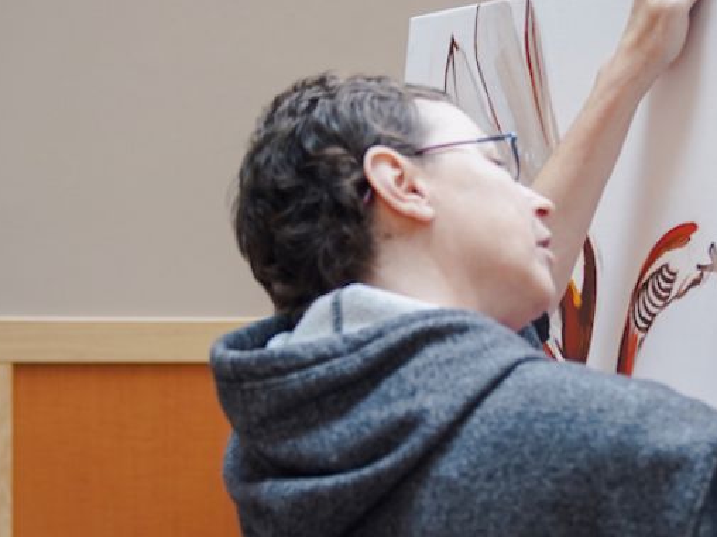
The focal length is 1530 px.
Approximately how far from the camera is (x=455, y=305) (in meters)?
1.28

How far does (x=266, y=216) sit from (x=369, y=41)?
2.70 m

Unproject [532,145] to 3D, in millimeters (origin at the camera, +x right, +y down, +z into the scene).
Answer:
(212, -149, 1867)

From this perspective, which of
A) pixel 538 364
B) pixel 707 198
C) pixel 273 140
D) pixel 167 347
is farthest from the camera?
pixel 167 347

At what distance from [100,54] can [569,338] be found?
89.0 inches

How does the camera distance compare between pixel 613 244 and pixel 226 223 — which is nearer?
pixel 613 244

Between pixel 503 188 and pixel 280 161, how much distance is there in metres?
0.19

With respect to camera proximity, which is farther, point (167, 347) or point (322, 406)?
point (167, 347)

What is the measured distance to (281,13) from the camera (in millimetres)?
3907

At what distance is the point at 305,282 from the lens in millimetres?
1298

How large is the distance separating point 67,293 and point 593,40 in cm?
227

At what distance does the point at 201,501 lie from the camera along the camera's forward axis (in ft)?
12.3

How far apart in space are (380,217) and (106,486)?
8.50 feet

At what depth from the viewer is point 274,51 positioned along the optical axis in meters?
3.91

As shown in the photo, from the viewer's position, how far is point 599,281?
1.76 metres

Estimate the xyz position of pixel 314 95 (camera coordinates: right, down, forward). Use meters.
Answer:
(-0.04, -0.15, 1.34)

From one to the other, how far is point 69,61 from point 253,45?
1.49 ft

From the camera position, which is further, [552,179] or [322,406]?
[552,179]

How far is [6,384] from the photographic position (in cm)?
369

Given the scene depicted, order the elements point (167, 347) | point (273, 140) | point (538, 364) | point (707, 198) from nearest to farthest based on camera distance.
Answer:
point (538, 364)
point (273, 140)
point (707, 198)
point (167, 347)

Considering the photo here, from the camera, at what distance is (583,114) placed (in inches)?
65.3

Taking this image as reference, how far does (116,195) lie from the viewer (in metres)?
3.83

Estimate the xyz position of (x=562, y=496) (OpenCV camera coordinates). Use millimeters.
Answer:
(140, 156, 1035)
